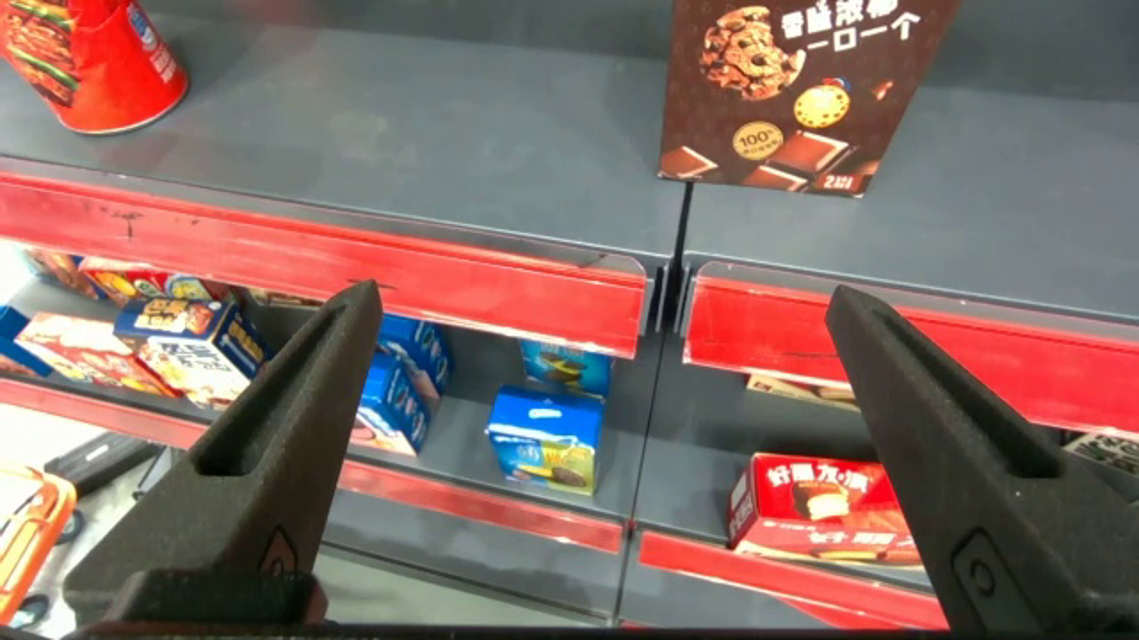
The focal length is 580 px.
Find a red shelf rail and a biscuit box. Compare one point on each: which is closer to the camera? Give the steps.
Red shelf rail: pixel (465, 285), depth: about 26.8 cm
Biscuit box: pixel (796, 72), depth: about 21.3 cm
Depths: 21.3 < 26.8
Closer to the camera: biscuit box
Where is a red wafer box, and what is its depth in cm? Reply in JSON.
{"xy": [84, 50], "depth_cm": 28.1}
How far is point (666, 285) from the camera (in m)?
0.25
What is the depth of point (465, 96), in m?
0.32
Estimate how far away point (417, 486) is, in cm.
64.1
